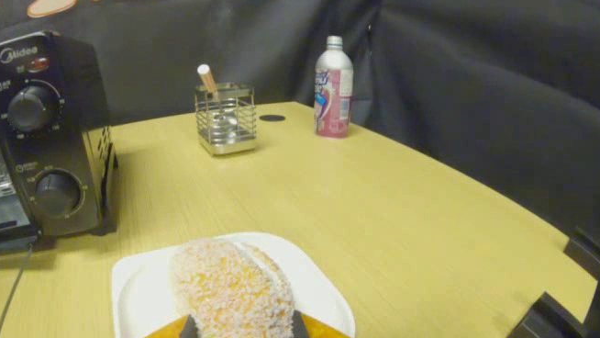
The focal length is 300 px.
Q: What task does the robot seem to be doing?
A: Handling bread at a plate
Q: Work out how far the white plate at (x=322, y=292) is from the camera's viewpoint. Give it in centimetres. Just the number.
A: 17.7
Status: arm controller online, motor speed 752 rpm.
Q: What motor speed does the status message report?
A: The reported motor speed is 752 rpm.
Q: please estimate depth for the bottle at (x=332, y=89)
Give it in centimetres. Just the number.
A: 47.3
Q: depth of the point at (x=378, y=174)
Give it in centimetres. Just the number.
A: 38.9
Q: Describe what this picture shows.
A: A gripper is at a bread-like item with a pale, crumbly coating over a white plate on a yellowish table, with a black toaster oven, a metal wire holder and a pink and silver bottle further back.
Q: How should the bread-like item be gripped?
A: Gently, to avoid crushing it
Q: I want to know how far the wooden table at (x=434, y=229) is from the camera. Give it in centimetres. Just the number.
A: 27.0
